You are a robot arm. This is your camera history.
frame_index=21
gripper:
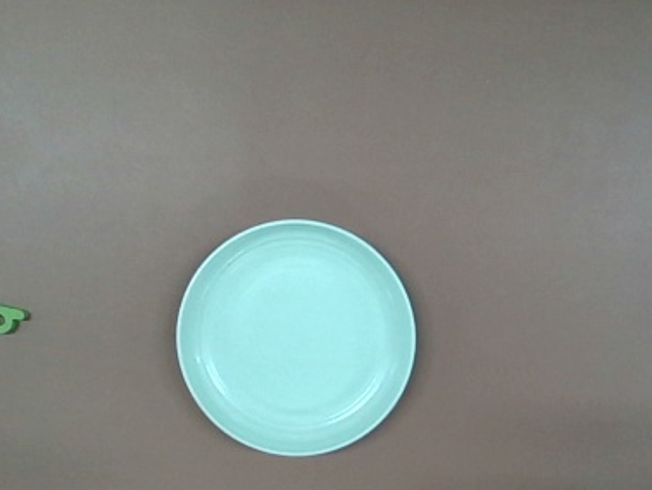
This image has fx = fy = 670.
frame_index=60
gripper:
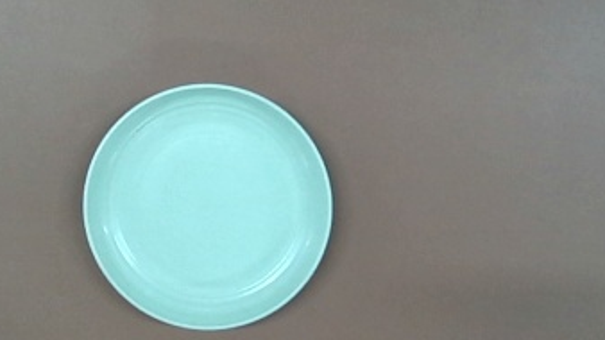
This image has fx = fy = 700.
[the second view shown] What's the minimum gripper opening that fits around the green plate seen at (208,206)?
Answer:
20.1 cm
